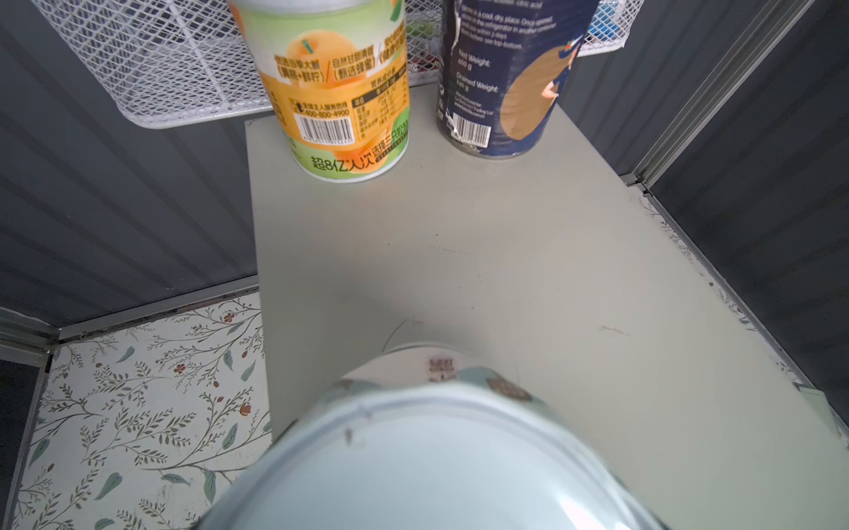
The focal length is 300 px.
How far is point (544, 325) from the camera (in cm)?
13.6
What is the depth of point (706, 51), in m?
0.47
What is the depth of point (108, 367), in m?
0.46
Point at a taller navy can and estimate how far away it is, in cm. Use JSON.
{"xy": [511, 43], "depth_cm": 13.0}
